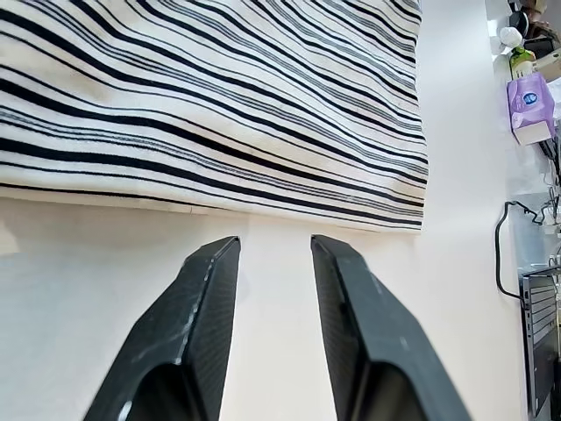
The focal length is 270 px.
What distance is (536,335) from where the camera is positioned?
422mm

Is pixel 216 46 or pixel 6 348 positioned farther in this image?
pixel 216 46

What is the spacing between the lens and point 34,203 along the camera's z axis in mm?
92

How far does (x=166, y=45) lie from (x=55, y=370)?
0.14 metres

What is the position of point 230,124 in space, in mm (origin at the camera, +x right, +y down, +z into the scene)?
(-24, -51, 132)

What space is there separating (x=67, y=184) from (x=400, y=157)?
0.738ft

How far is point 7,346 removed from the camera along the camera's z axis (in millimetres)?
85

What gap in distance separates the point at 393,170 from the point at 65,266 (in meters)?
0.22

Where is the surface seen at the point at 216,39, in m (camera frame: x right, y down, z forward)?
(-0.032, -0.097, 0.138)

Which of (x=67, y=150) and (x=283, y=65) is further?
(x=283, y=65)

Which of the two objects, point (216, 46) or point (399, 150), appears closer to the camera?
point (216, 46)

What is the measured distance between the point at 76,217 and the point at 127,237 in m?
0.02

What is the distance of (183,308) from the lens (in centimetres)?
6.0

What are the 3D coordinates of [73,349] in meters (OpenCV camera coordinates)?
(-0.074, 0.044, 0.095)

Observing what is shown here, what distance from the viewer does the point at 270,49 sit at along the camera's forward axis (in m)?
0.16

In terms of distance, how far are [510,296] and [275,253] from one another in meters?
0.41

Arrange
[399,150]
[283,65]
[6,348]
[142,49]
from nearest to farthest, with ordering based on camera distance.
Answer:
1. [6,348]
2. [142,49]
3. [283,65]
4. [399,150]

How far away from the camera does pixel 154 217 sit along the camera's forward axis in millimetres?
114

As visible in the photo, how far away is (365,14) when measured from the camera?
0.738 feet

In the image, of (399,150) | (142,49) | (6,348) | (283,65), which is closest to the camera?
(6,348)

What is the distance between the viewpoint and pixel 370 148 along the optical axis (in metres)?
0.20

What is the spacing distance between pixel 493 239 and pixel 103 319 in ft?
1.47

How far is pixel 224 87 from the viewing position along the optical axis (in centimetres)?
13.5
